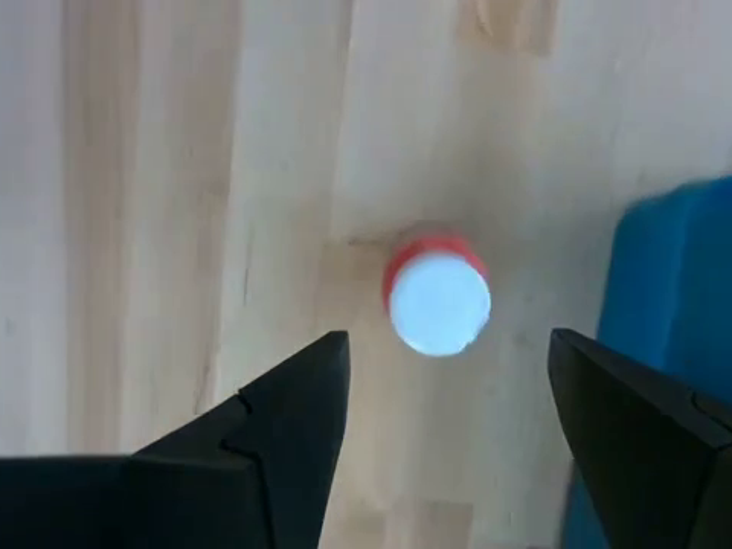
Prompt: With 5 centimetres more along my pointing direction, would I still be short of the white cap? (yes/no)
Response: no

